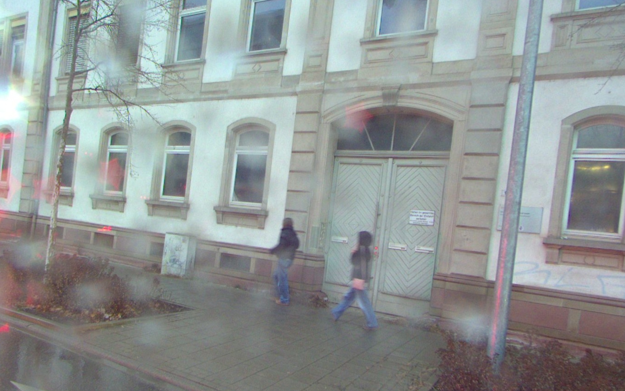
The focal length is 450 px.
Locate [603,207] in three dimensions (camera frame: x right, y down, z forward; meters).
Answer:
(4.71, 0.22, 8.01)

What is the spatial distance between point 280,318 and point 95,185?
28.2ft

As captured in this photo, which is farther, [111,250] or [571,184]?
[111,250]

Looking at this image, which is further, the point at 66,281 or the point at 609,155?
the point at 609,155

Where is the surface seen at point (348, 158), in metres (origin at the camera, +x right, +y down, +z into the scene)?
(0.77, -0.78, 10.31)

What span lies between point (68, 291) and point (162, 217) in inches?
210

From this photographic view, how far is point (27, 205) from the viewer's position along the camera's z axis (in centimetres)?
1423

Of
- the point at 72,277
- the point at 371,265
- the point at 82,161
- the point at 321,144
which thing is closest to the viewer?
the point at 72,277

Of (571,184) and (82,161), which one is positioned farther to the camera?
(82,161)

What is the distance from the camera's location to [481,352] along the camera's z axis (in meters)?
5.43

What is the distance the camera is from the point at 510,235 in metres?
8.34

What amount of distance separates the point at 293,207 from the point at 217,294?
8.19 feet

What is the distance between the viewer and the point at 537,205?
26.9 ft

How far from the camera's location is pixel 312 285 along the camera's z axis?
9776 mm

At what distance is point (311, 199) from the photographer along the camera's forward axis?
10032 mm

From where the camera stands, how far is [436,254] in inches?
362

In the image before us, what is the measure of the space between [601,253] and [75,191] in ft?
44.0

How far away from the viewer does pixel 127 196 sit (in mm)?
12560

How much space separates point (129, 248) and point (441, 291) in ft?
27.4

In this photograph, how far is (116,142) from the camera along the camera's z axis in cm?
1336

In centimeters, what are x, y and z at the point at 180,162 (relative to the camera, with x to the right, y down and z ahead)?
(-346, -83, 1168)

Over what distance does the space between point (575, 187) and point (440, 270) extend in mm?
2559

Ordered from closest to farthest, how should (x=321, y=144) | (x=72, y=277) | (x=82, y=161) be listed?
(x=72, y=277)
(x=321, y=144)
(x=82, y=161)
